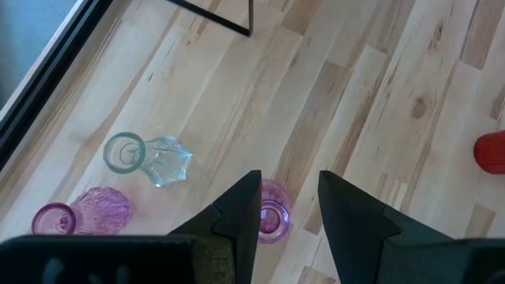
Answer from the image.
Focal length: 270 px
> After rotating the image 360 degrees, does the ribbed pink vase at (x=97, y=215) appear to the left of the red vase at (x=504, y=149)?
Yes
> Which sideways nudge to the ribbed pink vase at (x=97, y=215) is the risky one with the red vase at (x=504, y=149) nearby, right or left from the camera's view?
Right
